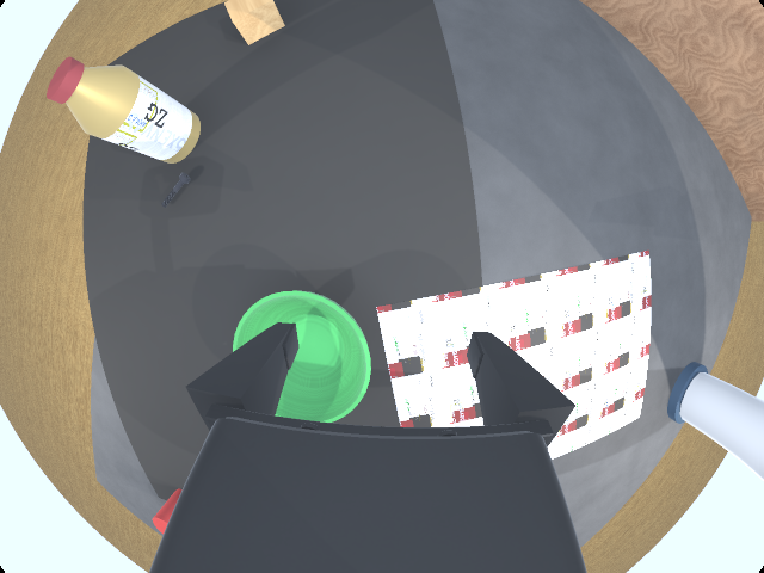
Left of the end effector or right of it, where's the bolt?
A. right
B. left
B

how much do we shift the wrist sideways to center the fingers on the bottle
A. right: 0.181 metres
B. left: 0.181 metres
B

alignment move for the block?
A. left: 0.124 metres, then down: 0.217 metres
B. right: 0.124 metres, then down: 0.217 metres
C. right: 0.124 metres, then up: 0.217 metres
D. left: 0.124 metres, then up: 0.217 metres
D

